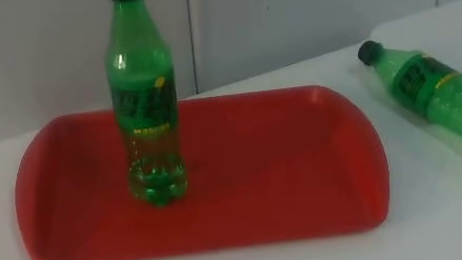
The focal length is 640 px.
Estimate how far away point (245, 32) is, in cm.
85.8
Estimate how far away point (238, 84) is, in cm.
86.1
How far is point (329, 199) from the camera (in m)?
0.661
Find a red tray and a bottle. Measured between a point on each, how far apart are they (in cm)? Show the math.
Red tray: pixel (287, 164), depth ≈ 71.0 cm
Bottle: pixel (441, 95), depth ≈ 71.7 cm
Gap across the image ≈ 18.6 cm
Depth gap = 71.7 - 71.0 = 0.7 cm
Distance = √(gap across the image² + depth gap²) = √(18.6² + 0.7²) = 18.6 cm
